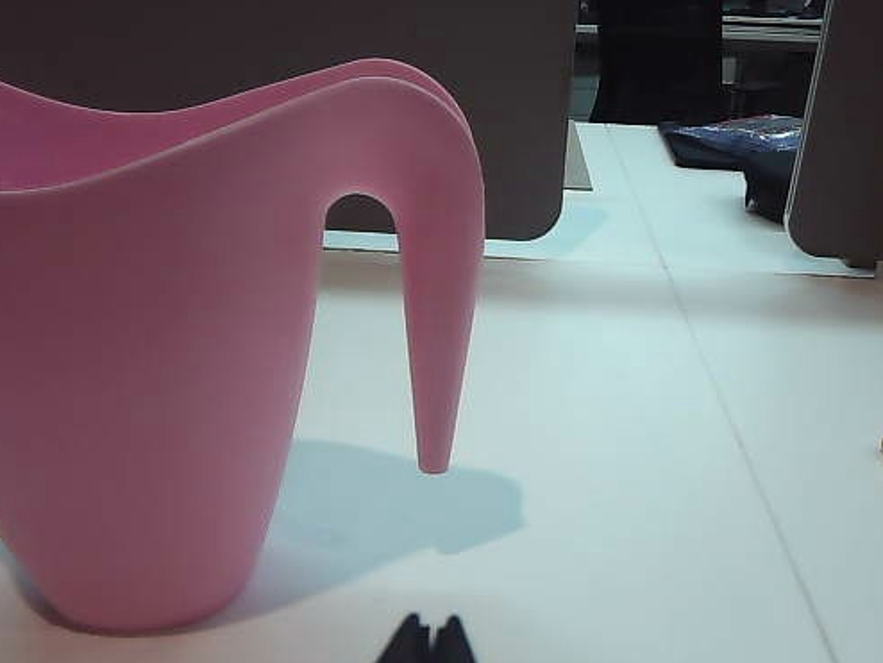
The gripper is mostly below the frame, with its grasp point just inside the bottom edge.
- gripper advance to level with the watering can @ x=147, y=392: 5 inches.
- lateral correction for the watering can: Left: 4 inches.
